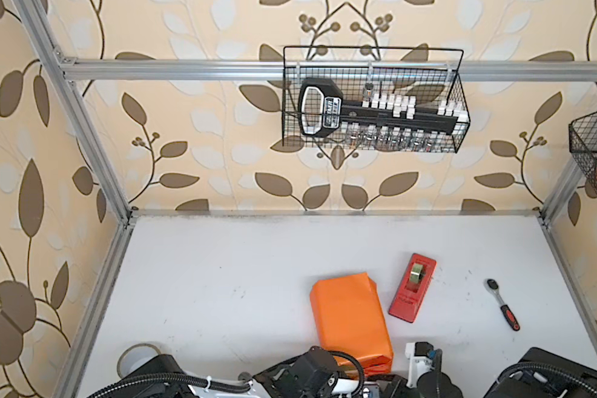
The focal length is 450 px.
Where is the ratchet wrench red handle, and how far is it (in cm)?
(491, 284), 106.0 cm
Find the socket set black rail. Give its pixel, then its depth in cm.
(384, 120), 85.5 cm
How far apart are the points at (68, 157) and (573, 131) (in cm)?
109.2
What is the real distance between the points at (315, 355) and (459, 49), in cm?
66.2
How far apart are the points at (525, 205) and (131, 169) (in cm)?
106.8
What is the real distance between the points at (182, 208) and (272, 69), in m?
0.505
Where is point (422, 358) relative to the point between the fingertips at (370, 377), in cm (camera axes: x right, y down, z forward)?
8.6, -5.7, -8.1
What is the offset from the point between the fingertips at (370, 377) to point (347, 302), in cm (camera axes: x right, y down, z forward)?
-4.4, -14.8, 5.7
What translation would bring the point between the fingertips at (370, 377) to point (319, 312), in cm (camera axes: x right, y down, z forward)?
-10.5, -12.9, 4.0
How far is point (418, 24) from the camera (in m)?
0.873
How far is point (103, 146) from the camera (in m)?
1.103
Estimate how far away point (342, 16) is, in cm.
86.0
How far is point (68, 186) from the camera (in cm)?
101.8
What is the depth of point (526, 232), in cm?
120.4
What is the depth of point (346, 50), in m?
0.915
